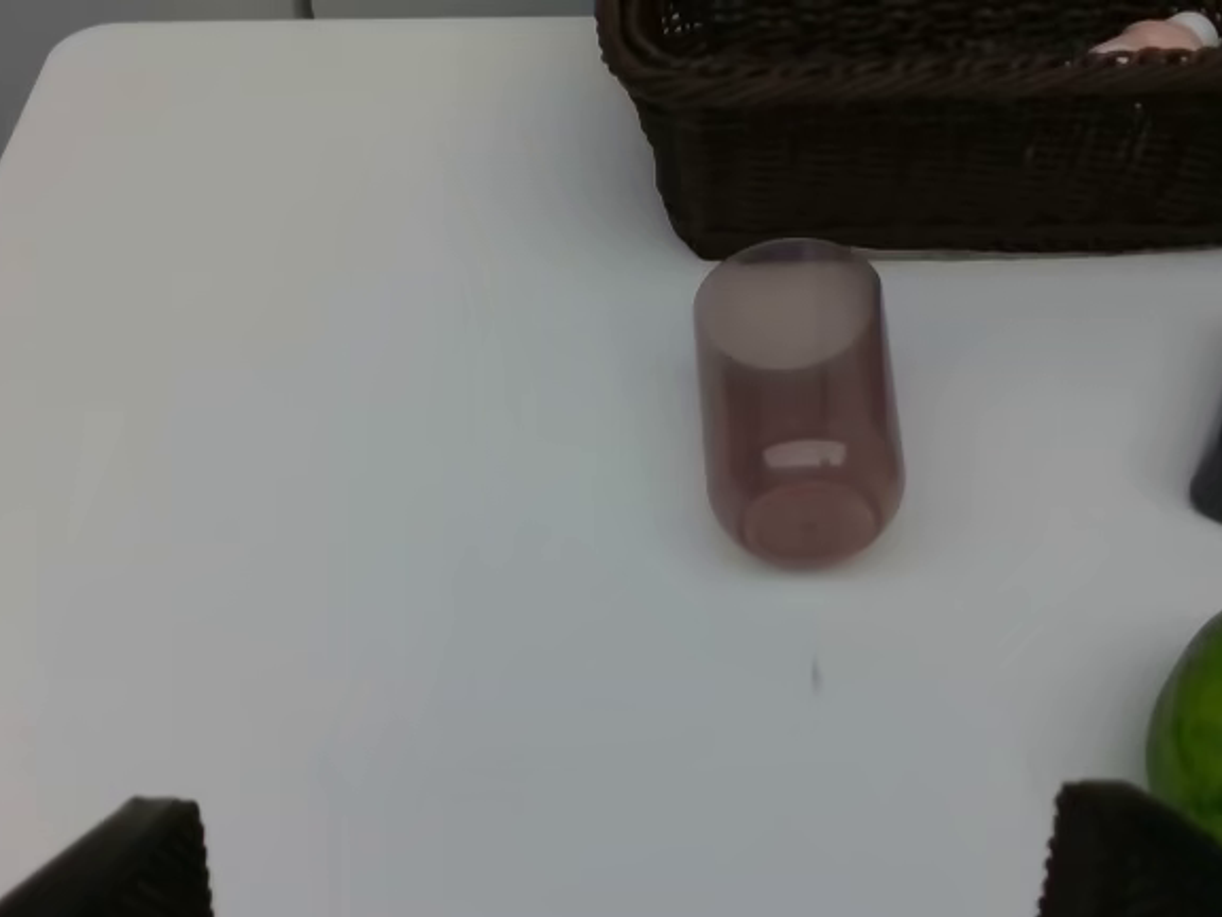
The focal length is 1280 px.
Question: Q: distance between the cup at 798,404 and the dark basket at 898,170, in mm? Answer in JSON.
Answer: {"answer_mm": 120}

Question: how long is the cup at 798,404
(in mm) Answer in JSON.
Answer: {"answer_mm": 111}

